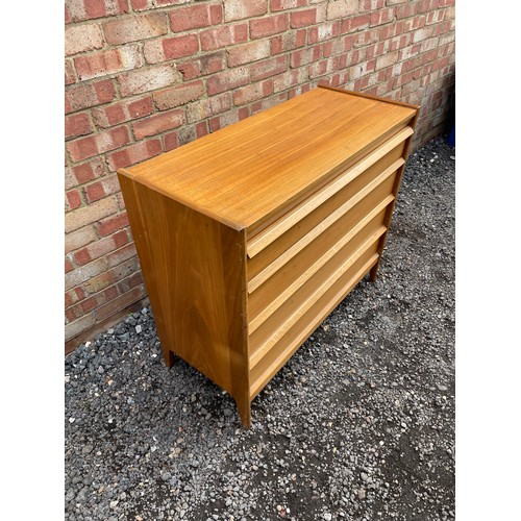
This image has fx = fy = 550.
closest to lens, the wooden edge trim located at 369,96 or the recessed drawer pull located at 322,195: The recessed drawer pull
